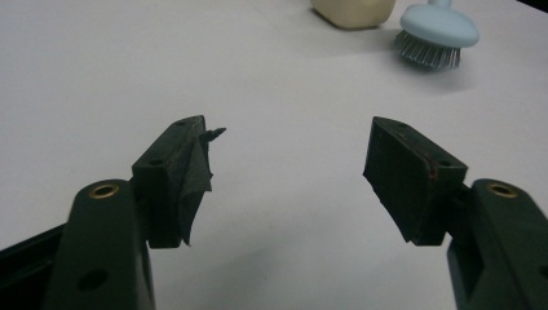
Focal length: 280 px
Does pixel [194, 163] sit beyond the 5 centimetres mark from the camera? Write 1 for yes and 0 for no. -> 1
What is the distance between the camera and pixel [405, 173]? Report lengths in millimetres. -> About 87 millimetres
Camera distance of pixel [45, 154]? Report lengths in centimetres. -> About 14.6 centimetres
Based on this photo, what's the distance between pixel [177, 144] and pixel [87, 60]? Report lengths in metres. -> About 0.181 metres
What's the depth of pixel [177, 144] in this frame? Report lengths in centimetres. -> About 8.4 centimetres
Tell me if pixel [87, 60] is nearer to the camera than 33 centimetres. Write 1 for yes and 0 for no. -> 1
